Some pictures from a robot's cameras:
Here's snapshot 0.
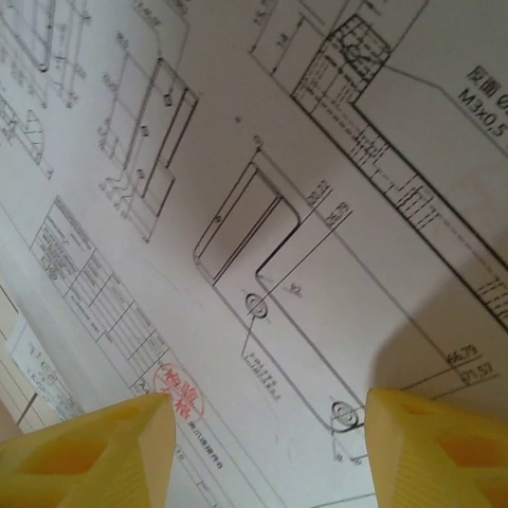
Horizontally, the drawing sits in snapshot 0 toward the left.
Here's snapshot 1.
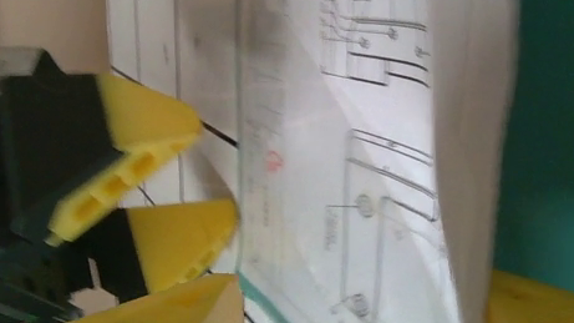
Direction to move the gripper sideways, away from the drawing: left.
